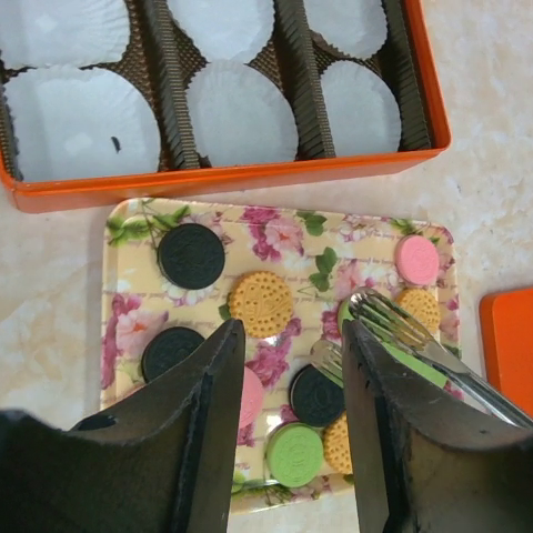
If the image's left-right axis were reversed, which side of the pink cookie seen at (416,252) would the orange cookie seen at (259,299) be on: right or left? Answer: Right.
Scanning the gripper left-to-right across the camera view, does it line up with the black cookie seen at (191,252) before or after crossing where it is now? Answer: Before.
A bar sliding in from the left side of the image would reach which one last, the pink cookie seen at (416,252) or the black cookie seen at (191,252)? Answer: The pink cookie.
